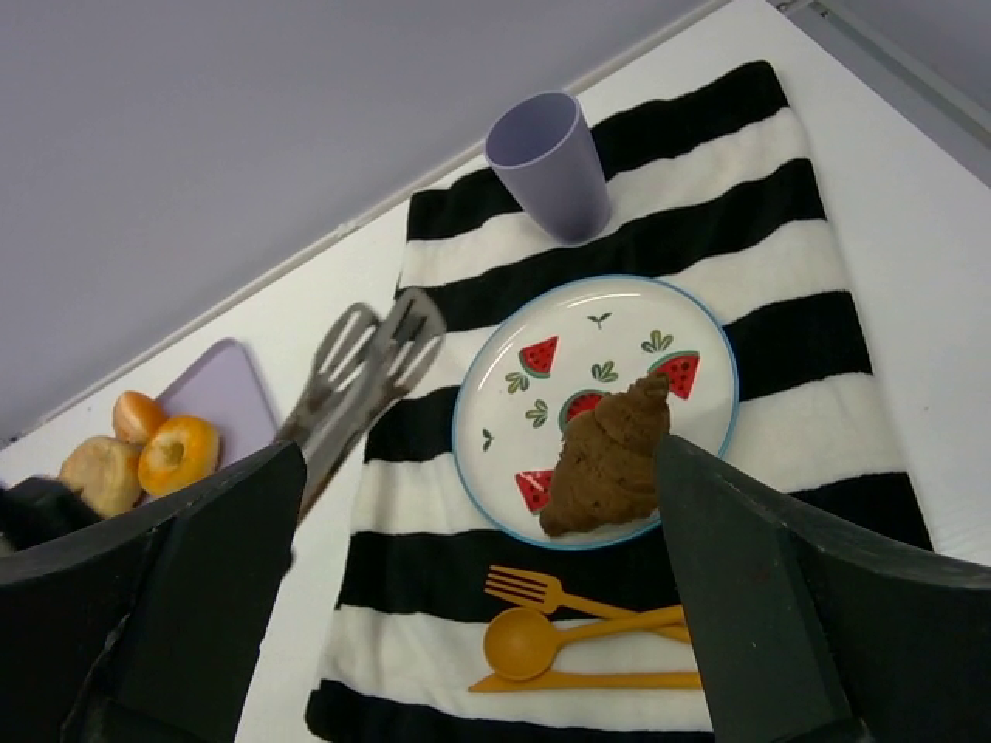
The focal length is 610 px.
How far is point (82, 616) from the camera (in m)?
0.072
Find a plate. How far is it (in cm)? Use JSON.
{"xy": [590, 336], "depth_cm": 45.3}
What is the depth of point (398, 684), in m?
0.394
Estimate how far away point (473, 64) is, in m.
0.619
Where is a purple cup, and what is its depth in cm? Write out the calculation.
Pixel: (524, 138)
Edge pixels: (521, 103), (577, 244)
Apparent span = sqrt((577 - 521)^2 + (244 - 103)^2) = 152 px
True span ≈ 11.7 cm
Distance from the camera = focal length * true span / apparent span = 610 * 11.7 / 152 = 47.0 cm
